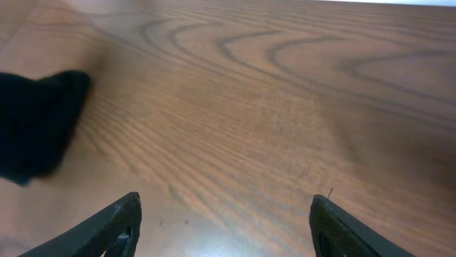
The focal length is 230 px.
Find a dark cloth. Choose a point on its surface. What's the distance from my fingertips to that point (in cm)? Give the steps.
Where the fingertips would meet: at (225, 212), depth ≈ 9.5 cm
Dark cloth: at (41, 103), depth ≈ 42.1 cm
Forward = object depth - fingertip depth = 42.1 - 9.5 = 32.6 cm
Right of the fingertips ≈ -33.9 cm
Down from the fingertips ≈ -7.9 cm
Total distance = √(forward² + right² + down²) = √(32.6² + (-33.9)² + (-7.9)²) = 47.7 cm
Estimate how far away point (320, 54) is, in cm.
31.2
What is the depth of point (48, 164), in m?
0.420
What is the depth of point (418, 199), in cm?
22.1
